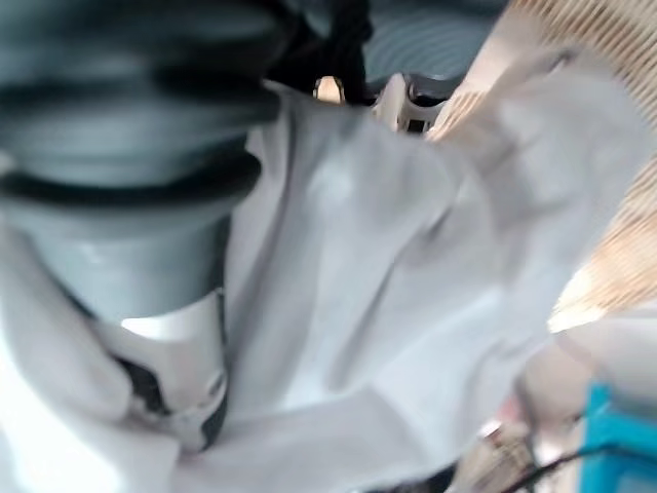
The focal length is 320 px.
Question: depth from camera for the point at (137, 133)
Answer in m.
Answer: About 0.056 metres

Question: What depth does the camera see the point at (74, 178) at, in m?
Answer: About 0.060 metres

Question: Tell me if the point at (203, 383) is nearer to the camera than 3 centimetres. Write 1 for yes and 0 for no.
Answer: 0

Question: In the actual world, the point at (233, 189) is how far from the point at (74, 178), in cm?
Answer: About 2.8 centimetres

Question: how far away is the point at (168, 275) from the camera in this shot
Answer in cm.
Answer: About 7.4 centimetres

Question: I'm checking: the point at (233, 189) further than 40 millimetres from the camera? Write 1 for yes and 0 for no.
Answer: 1

